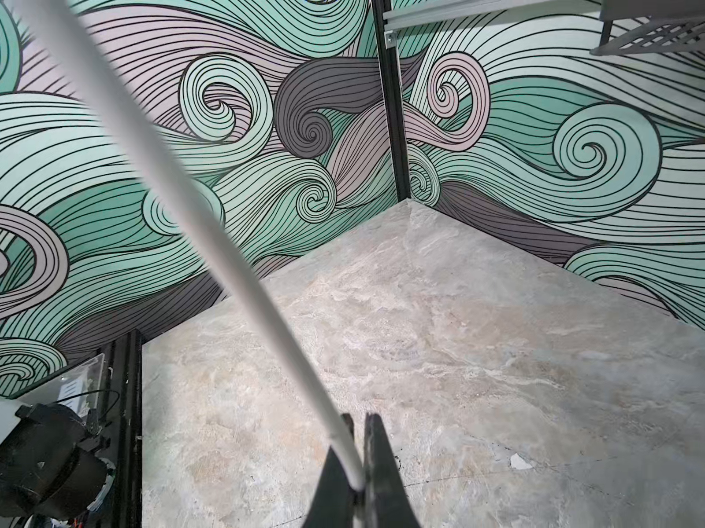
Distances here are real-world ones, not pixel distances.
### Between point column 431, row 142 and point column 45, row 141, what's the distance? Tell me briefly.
Around 0.719m.

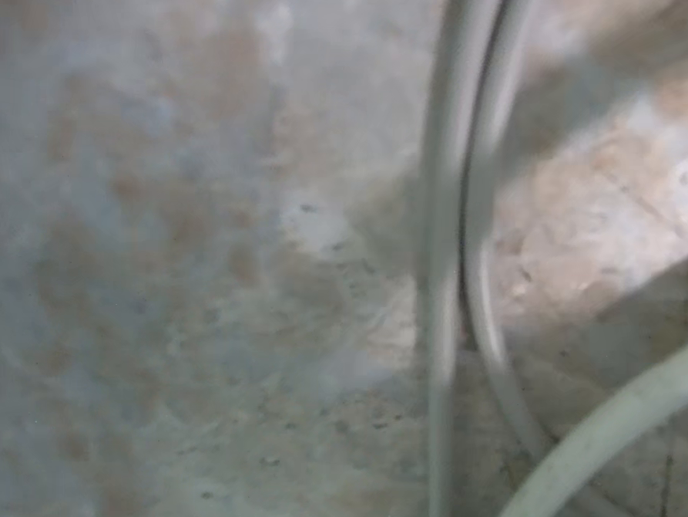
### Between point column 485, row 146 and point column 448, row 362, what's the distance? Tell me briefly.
Around 0.028m.

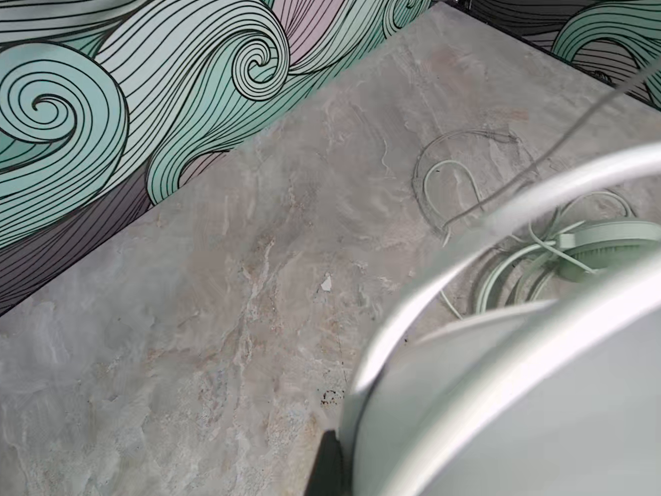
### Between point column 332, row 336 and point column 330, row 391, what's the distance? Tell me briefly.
Around 0.063m.

